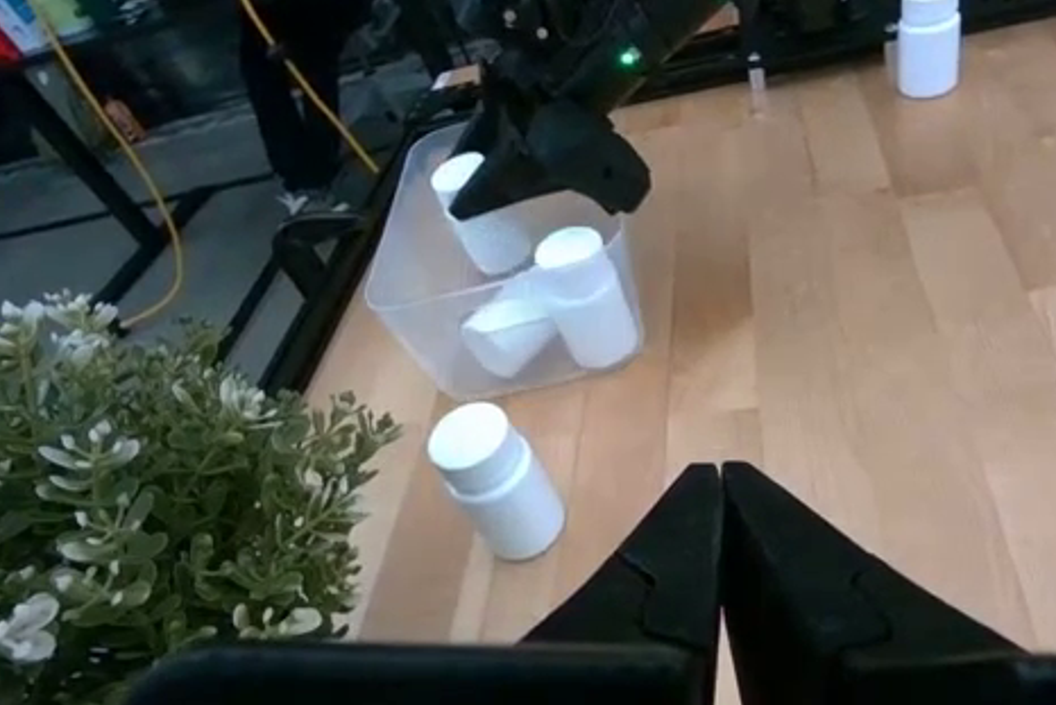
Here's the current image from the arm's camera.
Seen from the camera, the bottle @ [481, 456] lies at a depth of 29.7 cm.
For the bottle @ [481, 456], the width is 3.7 cm.
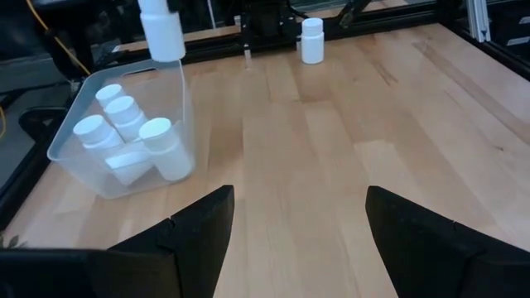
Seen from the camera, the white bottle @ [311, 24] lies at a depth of 45.3 cm.
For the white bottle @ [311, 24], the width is 3.9 cm.
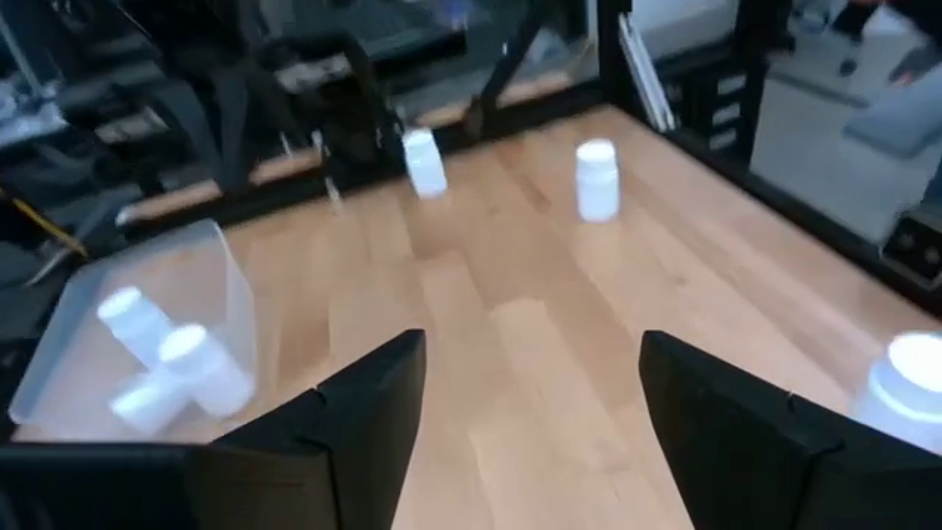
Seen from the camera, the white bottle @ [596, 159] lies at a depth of 44.0 cm.
